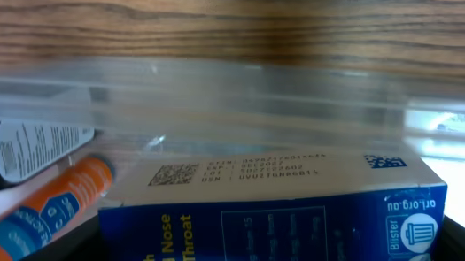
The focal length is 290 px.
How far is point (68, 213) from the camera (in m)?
0.163
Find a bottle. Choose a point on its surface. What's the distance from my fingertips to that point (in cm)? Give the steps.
Where the fingertips would meet: at (270, 206), depth ≈ 9.5 cm
Bottle: at (24, 231), depth ≈ 14.2 cm
Ahead = object depth − fingertip depth = 14.2 − 9.5 = 4.7 cm
Right of the fingertips ≈ -12.3 cm
Down from the fingertips ≈ 3.1 cm
Straight-line distance = √(ahead² + right² + down²) = √(4.7² + (-12.3)² + 3.1²) = 13.5 cm
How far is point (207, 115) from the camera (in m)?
0.178
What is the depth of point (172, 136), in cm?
18.6
